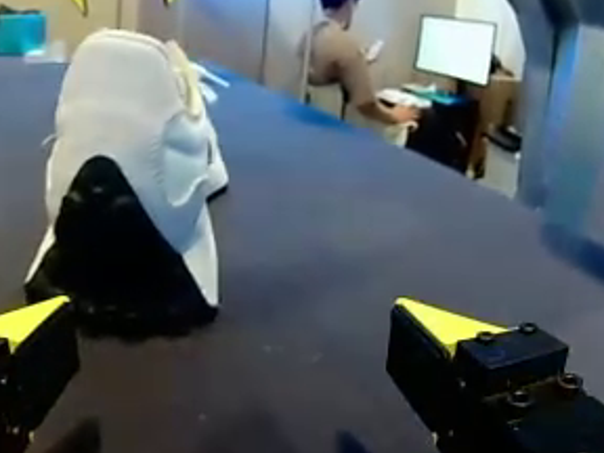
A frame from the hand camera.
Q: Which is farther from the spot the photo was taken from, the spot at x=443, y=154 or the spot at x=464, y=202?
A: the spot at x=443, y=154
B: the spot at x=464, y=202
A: A
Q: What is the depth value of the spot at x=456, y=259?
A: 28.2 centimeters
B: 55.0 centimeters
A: A
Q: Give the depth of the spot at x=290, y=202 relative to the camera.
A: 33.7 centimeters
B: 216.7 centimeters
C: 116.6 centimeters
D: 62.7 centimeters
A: A
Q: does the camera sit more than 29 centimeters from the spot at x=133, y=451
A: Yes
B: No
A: B
